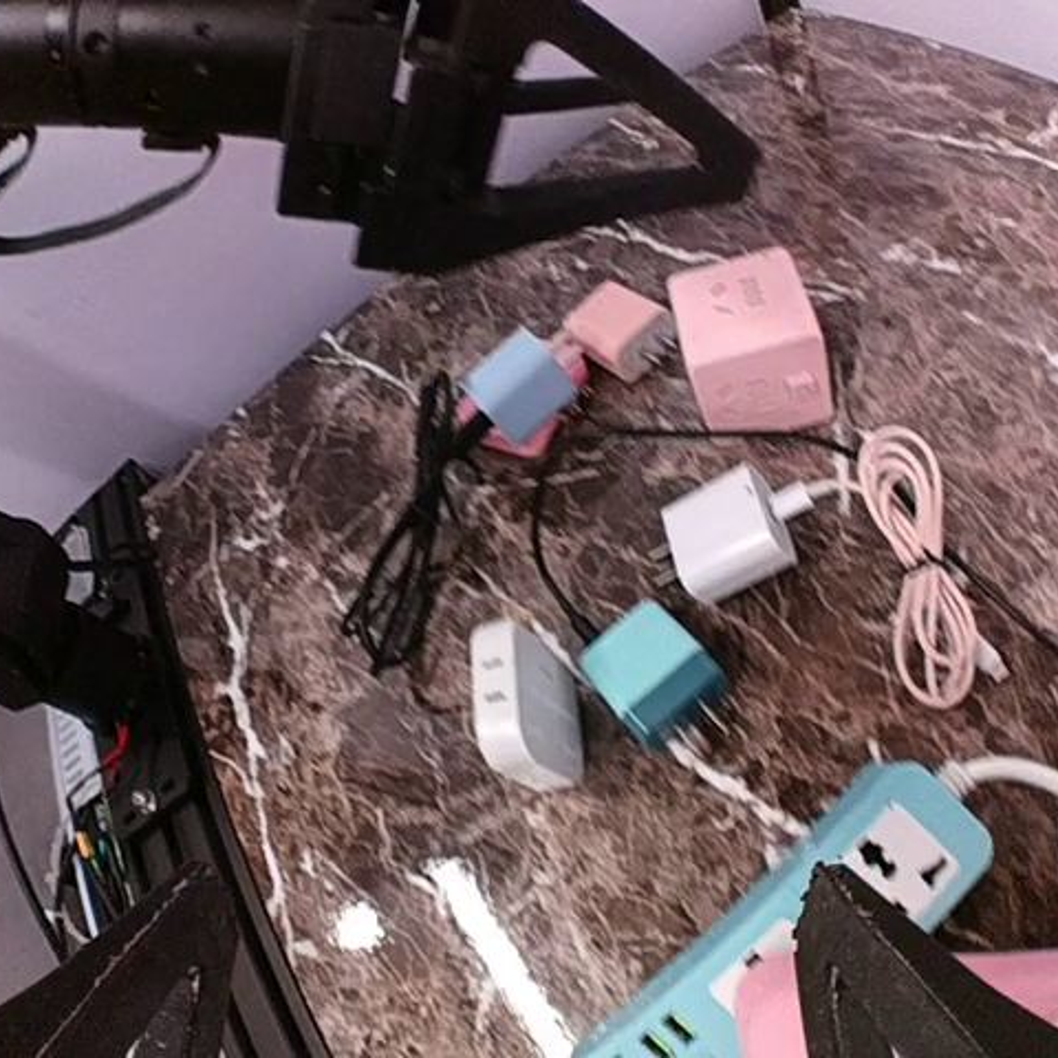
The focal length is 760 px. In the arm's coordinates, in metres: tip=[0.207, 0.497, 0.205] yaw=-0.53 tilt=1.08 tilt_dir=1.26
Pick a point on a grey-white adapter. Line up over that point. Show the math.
Grey-white adapter: at (525, 699)
Spot straight below the gripper: (706, 941)
Error right in the image ~ -0.051 m
Error up in the image ~ 0.087 m
Image right, in the arm's axes = (cos(yaw), sin(yaw)) = (cos(-0.53), sin(-0.53)) = (0.863, -0.506)
Image up, in the arm's axes = (-sin(yaw), cos(yaw)) = (0.506, 0.863)
Move = error right * image right + error up * image up = -0.051 * (0.863, -0.506) + 0.087 * (0.506, 0.863) = (0.000, 0.101) m
New position = tip + move = (0.207, 0.497) + (0.000, 0.101) = (0.207, 0.598) m
Length of the move = sqrt(0.000**2 + 0.101**2) = 0.101 m
Lined up already (within 0.02 m)? 0.101 >= 0.02, so no
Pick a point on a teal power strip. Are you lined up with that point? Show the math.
Teal power strip: at (739, 940)
Spot straight below the gripper: (706, 941)
Error right in the image ~ 0.012 m
Error up in the image ~ 0.000 m
Image right, in the arm's axes = (cos(yaw), sin(yaw)) = (cos(-0.53), sin(-0.53)) = (0.863, -0.506)
Image up, in the arm's axes = (-sin(yaw), cos(yaw)) = (0.506, 0.863)
Move = error right * image right + error up * image up = 0.012 * (0.863, -0.506) + 0.000 * (0.506, 0.863) = (0.010, -0.006) m
New position = tip + move = (0.207, 0.497) + (0.010, -0.006) = (0.217, 0.491) m
Length of the move = sqrt(0.010**2 + (-0.006)**2) = 0.012 m
Lined up (within 0.02 m)? 0.012 < 0.02, so yes
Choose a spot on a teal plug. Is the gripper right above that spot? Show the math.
Teal plug: at (653, 668)
Spot straight below the gripper: (706, 941)
Error right in the image ~ -0.012 m
Error up in the image ~ 0.103 m
Image right, in the arm's axes = (cos(yaw), sin(yaw)) = (cos(-0.53), sin(-0.53)) = (0.863, -0.506)
Image up, in the arm's axes = (-sin(yaw), cos(yaw)) = (0.506, 0.863)
Move = error right * image right + error up * image up = -0.012 * (0.863, -0.506) + 0.103 * (0.506, 0.863) = (0.042, 0.095) m
New position = tip + move = (0.207, 0.497) + (0.042, 0.095) = (0.249, 0.592) m
Length of the move = sqrt(0.042**2 + 0.095**2) = 0.104 m
Lined up (within 0.02 m)? 0.104 >= 0.02, so no
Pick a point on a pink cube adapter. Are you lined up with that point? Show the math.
Pink cube adapter: at (752, 338)
Spot straight below the gripper: (706, 941)
Error right in the image ~ 0.054 m
Error up in the image ~ 0.221 m
Image right, in the arm's axes = (cos(yaw), sin(yaw)) = (cos(-0.53), sin(-0.53)) = (0.863, -0.506)
Image up, in the arm's axes = (-sin(yaw), cos(yaw)) = (0.506, 0.863)
Move = error right * image right + error up * image up = 0.054 * (0.863, -0.506) + 0.221 * (0.506, 0.863) = (0.158, 0.163) m
New position = tip + move = (0.207, 0.497) + (0.158, 0.163) = (0.365, 0.660) m
Length of the move = sqrt(0.158**2 + 0.163**2) = 0.227 m
Lined up (within 0.02 m)? 0.227 >= 0.02, so no
